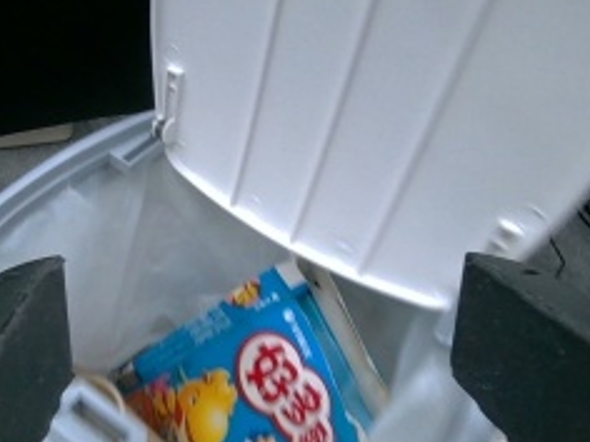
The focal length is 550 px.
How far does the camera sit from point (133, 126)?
24.8 centimetres

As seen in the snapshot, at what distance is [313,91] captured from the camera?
0.687ft

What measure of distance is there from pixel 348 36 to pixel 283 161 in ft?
0.19

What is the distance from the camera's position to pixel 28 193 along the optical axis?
206mm

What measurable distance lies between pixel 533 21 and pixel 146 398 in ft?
0.92

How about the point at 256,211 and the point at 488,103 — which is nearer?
the point at 488,103

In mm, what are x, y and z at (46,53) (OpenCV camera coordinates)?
(-710, -481, 1487)

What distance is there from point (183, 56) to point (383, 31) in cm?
8.6

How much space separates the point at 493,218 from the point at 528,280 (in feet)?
0.37

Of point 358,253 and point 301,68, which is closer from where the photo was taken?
point 301,68

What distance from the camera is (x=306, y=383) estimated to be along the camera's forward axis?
0.899 feet

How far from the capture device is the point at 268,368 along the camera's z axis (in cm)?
28.7

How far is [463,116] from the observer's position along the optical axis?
18.8 cm

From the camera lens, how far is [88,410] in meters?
0.15

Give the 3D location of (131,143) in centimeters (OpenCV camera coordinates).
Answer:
(-7.6, -3.6, 24.6)

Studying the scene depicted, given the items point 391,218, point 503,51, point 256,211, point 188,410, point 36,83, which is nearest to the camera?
point 503,51

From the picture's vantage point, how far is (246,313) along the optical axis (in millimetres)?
294

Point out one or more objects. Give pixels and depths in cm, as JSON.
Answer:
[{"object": "blue snack packet", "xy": [248, 408], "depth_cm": 28.8}]
